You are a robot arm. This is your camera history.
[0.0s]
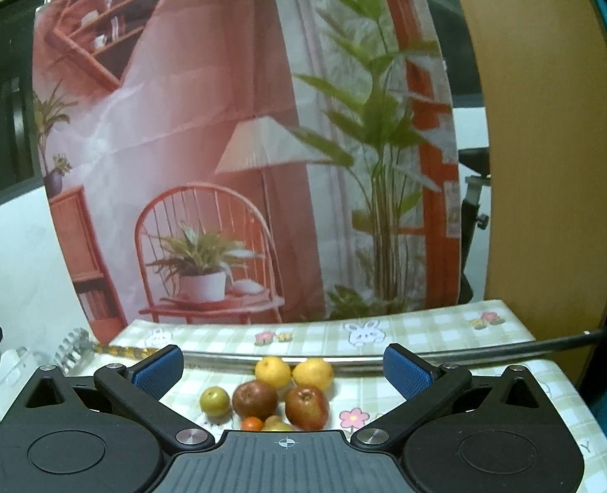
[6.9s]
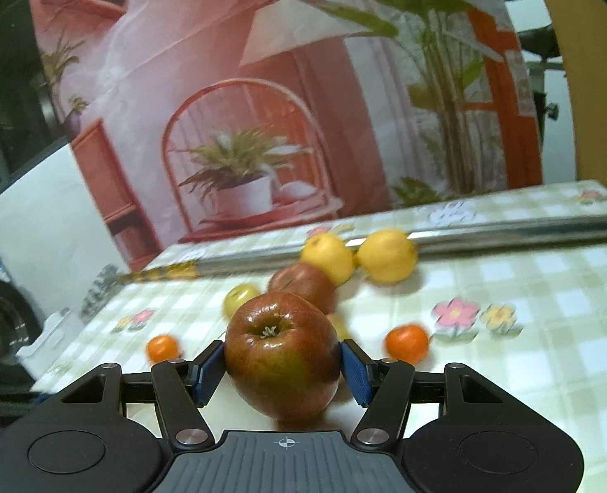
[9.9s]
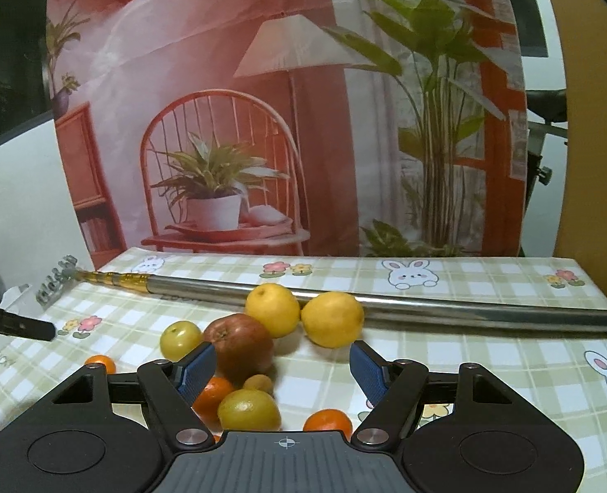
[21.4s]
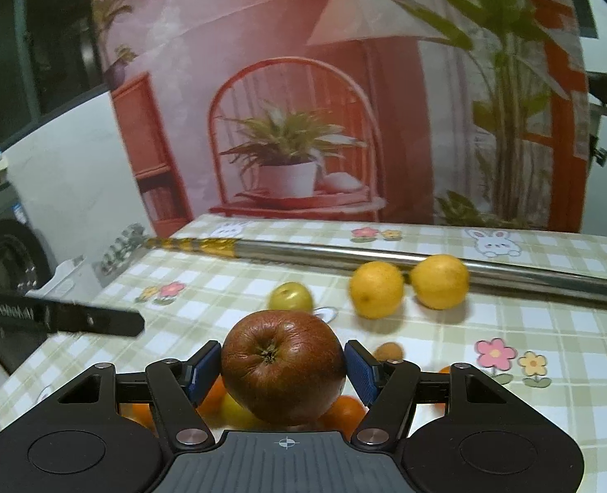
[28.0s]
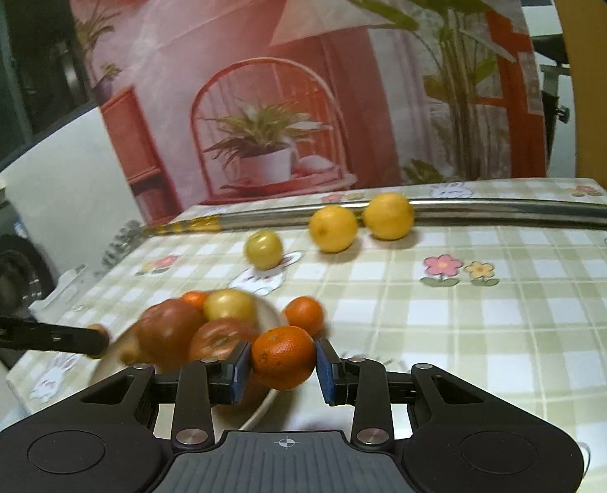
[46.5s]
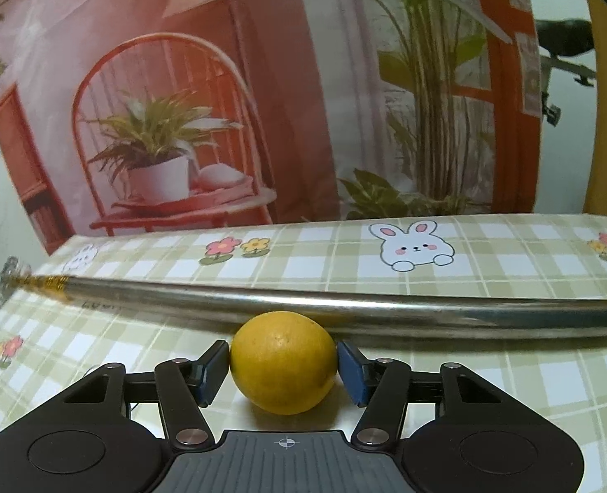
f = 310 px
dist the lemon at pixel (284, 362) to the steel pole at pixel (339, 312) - 7.8 centimetres.
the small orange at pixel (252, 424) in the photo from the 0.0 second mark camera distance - 34.9 centimetres.
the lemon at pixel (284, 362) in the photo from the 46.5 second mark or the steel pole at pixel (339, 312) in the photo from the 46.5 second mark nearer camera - The lemon.
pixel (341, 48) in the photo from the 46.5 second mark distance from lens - 40.0 centimetres.
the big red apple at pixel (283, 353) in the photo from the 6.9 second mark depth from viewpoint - 11.5 centimetres.
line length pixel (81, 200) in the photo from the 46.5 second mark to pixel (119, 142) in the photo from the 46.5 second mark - 21.0 centimetres.
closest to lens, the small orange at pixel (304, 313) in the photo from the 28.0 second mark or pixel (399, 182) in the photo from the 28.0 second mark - The small orange at pixel (304, 313) in the photo from the 28.0 second mark.
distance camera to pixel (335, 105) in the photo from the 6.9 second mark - 60.6 centimetres.
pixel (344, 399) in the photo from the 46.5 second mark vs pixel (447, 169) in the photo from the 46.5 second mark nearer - Pixel (344, 399) in the photo from the 46.5 second mark.
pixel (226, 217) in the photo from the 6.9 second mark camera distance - 78.8 centimetres.
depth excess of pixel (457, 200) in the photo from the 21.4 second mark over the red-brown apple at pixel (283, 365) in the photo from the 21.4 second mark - 51.3 centimetres.
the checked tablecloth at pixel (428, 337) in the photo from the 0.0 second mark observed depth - 52.5 centimetres.
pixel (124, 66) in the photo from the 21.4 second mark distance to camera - 68.0 centimetres.
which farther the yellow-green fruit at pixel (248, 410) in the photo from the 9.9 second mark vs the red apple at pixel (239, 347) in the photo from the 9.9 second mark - The red apple.
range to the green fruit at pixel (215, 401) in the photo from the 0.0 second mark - 39.4 centimetres.
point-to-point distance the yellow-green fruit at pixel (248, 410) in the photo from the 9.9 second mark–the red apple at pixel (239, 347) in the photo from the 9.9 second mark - 6.3 centimetres.
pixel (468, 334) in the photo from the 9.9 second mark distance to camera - 28.5 centimetres.
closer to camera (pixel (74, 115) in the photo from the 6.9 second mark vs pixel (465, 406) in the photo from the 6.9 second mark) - Pixel (465, 406) in the photo from the 6.9 second mark.
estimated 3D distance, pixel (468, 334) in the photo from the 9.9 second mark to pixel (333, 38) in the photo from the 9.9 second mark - 56.4 centimetres.
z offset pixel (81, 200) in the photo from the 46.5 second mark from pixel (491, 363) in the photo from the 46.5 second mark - 43.7 centimetres.
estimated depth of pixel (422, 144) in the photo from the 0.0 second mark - 69.7 centimetres.
